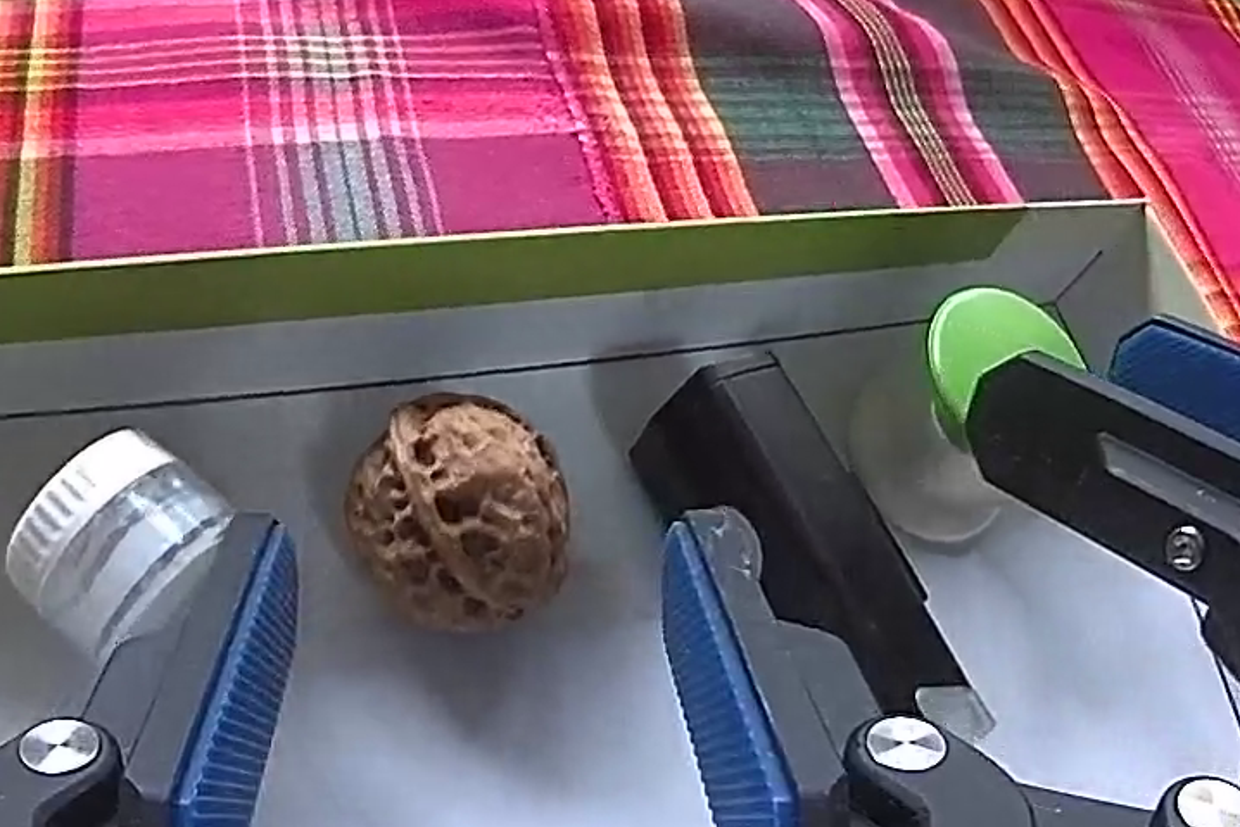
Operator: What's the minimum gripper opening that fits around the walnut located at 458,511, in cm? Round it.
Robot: Approximately 3 cm.
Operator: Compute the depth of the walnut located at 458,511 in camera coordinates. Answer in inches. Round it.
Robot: Approximately 5 in.
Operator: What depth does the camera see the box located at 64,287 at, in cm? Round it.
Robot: Approximately 13 cm.
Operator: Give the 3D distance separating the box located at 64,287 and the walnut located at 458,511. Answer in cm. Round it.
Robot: Approximately 6 cm.
